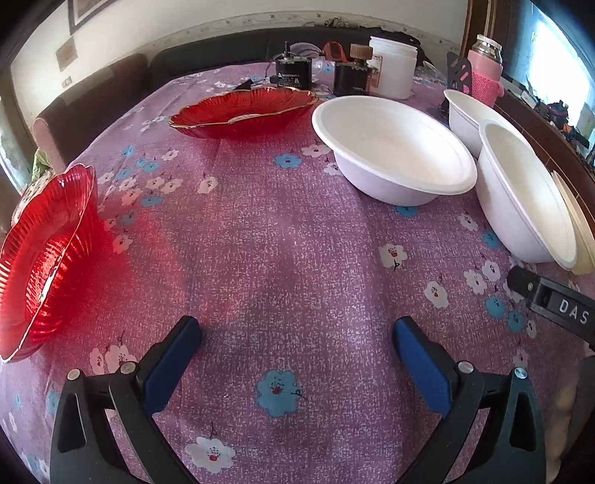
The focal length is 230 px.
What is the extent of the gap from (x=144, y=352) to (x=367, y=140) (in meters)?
0.26

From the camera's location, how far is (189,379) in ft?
0.36

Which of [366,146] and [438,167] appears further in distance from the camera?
[366,146]

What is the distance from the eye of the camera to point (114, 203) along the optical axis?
0.621ft

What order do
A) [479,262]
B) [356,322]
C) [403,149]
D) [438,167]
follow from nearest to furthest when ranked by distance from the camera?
[356,322]
[479,262]
[438,167]
[403,149]

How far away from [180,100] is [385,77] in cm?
39.4

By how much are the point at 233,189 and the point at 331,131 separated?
0.327ft

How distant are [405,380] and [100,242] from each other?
274mm

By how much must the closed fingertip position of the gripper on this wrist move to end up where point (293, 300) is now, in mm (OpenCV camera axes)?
(-2, -4, 7)

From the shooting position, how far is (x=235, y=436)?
0.09 m

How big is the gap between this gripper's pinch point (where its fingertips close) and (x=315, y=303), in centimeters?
1.3

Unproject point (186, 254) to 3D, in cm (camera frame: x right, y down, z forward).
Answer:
(-8.2, 0.2, 15.5)

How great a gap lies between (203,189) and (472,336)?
252mm

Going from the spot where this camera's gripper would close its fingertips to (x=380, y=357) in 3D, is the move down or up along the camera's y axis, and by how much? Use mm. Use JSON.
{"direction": "down", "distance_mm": 27}

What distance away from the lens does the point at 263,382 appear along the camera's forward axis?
4.34 inches

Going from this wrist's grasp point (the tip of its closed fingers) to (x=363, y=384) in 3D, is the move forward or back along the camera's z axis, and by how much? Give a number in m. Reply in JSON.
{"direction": "back", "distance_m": 0.023}

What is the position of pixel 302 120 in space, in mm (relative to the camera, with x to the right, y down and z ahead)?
(6, -167, 261)

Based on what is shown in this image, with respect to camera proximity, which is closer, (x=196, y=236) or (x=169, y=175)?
(x=196, y=236)

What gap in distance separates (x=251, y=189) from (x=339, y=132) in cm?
9.6

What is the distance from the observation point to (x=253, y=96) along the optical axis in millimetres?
258

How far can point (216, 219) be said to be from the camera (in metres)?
0.17

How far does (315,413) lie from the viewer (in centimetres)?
10.1

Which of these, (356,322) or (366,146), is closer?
(356,322)

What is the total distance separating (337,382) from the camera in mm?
110

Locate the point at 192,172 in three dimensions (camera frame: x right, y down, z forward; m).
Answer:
(-0.108, -0.080, 0.207)

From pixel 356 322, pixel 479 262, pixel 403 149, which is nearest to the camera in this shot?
pixel 356 322

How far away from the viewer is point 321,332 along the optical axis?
12.7 centimetres
